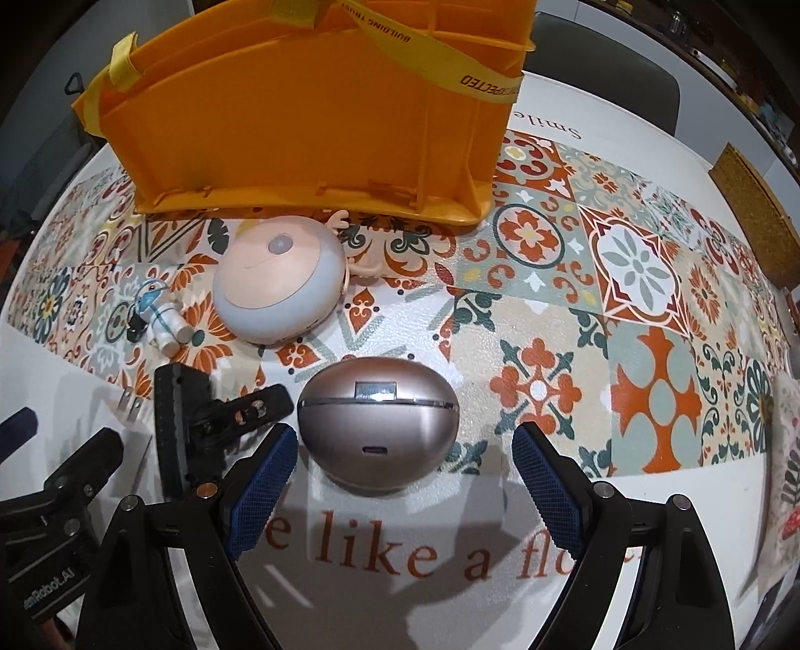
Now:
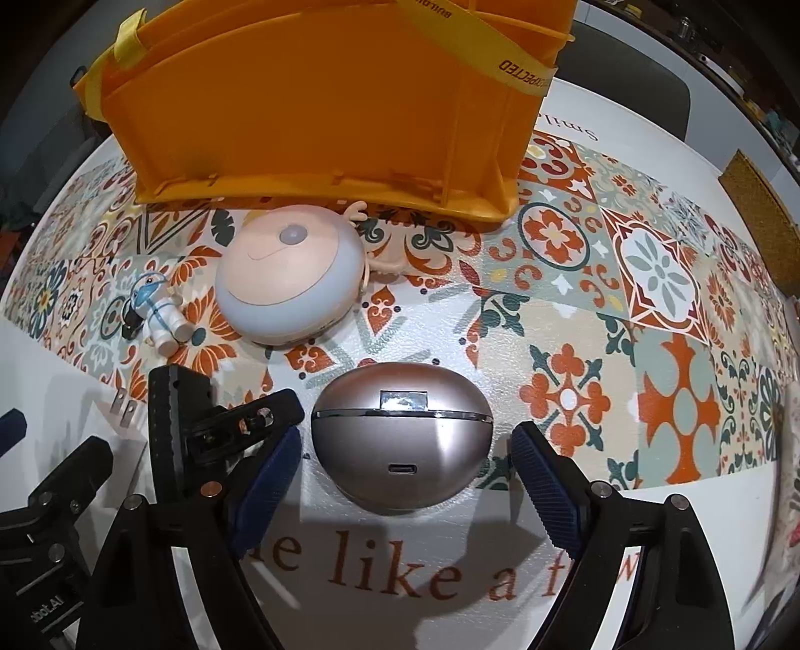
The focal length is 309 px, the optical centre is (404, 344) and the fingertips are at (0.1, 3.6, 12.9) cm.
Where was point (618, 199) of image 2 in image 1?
[598, 196]
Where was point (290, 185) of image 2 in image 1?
[278, 196]
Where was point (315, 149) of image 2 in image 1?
[301, 163]
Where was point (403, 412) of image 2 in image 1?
[376, 401]
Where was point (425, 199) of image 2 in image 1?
[402, 206]
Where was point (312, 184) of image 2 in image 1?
[298, 196]
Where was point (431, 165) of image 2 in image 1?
[407, 174]
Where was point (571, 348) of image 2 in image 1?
[542, 342]
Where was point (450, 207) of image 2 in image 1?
[425, 213]
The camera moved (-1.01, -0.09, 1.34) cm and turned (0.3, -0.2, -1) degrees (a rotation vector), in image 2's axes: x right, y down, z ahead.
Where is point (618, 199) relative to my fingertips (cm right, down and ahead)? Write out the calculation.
Match in image 1: (598, 196)
Lens distortion: too large to triangulate
Depth ~ 18.9 cm
Right of the camera ~ 17.7 cm
Down from the camera ~ -12.0 cm
From the fingertips = (right, down, depth) - fingertips = (17.7, -12.0, 18.9) - (0.1, 3.6, 12.9) = (17.6, -15.6, 6.0) cm
Between the fingers? no
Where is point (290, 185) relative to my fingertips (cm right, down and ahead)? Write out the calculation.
Match in image 1: (278, 196)
Lens distortion: noticeable, but triangulation still works here
With the camera's turn undone = (278, 196) rotated by (-0.3, 0.2, 1) degrees = (282, 196)
Shift in y = 196 - 185 = 11 px
Pixels from centre = 196 - 344 = -148 px
Depth = (focal length * move down - pixels from centre * move ahead) / shift = (309 * (-0.09) - (-148) * 1.34) / 11 = (-27.81 - (-198.32)) / 11 = 170.51 / 11 = 15.5 cm
Right of the camera ~ -6.7 cm
Down from the camera ~ -9.4 cm
From the fingertips = (right, down, depth) - fingertips = (-6.7, -9.4, 15.5) - (0.1, 3.6, 12.9) = (-6.8, -13.0, 2.6) cm
Between the fingers? no
